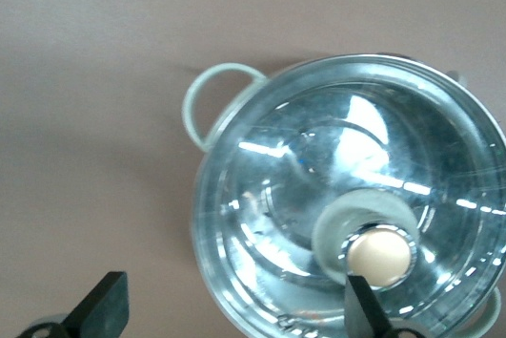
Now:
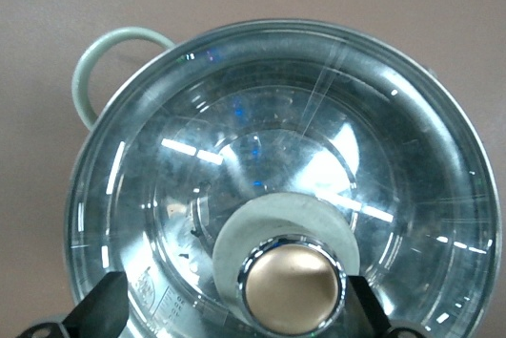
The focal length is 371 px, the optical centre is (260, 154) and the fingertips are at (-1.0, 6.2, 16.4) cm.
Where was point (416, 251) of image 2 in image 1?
[449, 216]
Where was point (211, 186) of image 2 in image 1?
[277, 177]
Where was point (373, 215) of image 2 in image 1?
[413, 190]
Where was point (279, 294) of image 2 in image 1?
[373, 261]
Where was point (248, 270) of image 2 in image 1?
[347, 246]
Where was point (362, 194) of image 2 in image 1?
[399, 174]
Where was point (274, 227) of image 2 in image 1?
[360, 214]
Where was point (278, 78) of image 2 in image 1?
[327, 88]
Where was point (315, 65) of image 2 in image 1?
[357, 81]
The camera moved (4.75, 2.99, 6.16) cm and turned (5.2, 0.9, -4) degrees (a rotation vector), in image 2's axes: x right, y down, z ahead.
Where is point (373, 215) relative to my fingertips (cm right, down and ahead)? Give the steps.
In image 1: (413, 190)
Lens distortion: small
Without the rotation = (413, 190) rotated by (-5.2, -0.9, 4) degrees = (404, 235)
Parallax in x = 404 - 373 = 31 px
Pixels from centre = 404 - 260 = 144 px
Depth = (focal length × move right - pixels from centre × move ahead) / parallax = (371 × 4.75 - 144 × 6.16) / 31 = (1762.25 - 887.04) / 31 = 875.21 / 31 = 28.2 cm
Right of the camera = (x - centre x) × depth / focal length = (373 - 260) × 28.2 / 371 = 8.6 cm
Down from the camera = (y - centre y) × depth / focal length = (215 - 154) × 28.2 / 371 = 4.6 cm
From the fingertips = (right, down, depth) - fingertips = (8.6, 4.6, 28.2) - (-1.0, 6.2, 16.4) = (9.6, -1.6, 11.8) cm
Is that point where the fingertips would close? no
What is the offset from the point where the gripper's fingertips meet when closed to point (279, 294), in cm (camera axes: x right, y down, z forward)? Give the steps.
In image 1: (373, 261)
Lens distortion: small
Without the rotation = (373, 261) rotated by (-5.2, -0.9, 4) degrees = (361, 306)
Parallax in x = 361 - 279 = 82 px
Pixels from centre = 361 - 260 = 101 px
Depth = (focal length × move right - pixels from centre × move ahead) / parallax = (371 × 4.75 - 101 × 6.16) / 82 = (1762.25 - 622.16) / 82 = 1140.09 / 82 = 13.9 cm
Right of the camera = (x - centre x) × depth / focal length = (279 - 260) × 13.9 / 371 = 0.7 cm
Down from the camera = (y - centre y) × depth / focal length = (294 - 154) × 13.9 / 371 = 5.2 cm
From the fingertips = (right, down, depth) - fingertips = (0.7, 5.2, 13.9) - (-1.0, 6.2, 16.4) = (1.7, -1.0, -2.5) cm
Is that point where the fingertips would close? maybe
